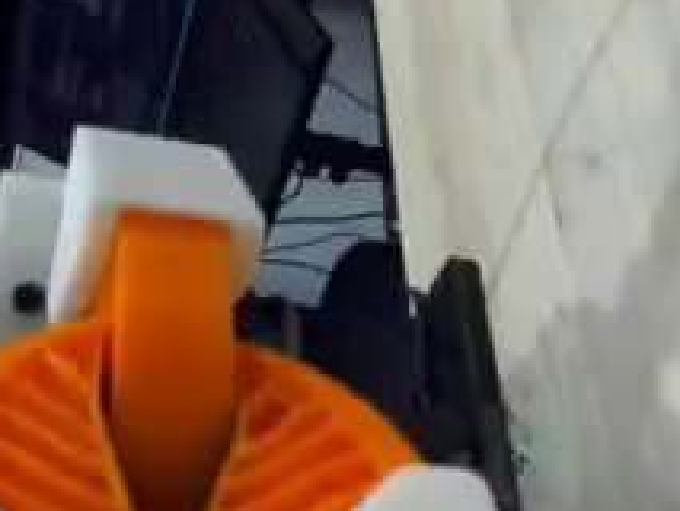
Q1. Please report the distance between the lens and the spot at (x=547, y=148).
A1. 18.1 inches, roughly.

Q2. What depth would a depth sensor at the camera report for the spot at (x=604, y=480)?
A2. Somewhere near 14.9 inches.

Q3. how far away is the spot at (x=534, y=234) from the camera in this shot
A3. The depth is 18.0 inches.

